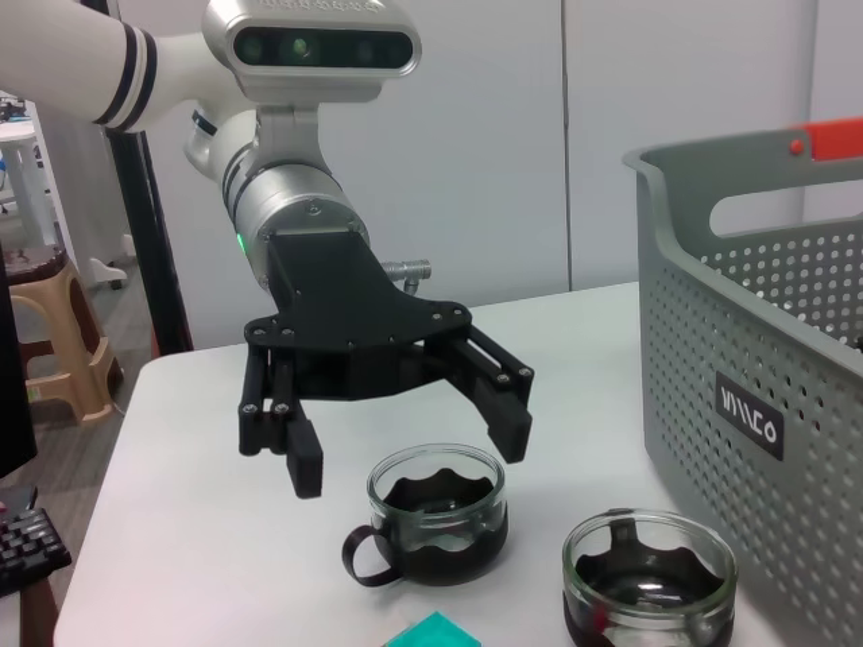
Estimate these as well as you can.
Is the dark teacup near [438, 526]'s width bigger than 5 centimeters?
Yes.
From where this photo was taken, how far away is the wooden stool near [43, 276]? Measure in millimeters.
2068 millimeters.
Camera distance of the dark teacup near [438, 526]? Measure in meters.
0.405 meters.
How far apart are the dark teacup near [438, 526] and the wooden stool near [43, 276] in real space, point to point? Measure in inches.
76.7 inches.
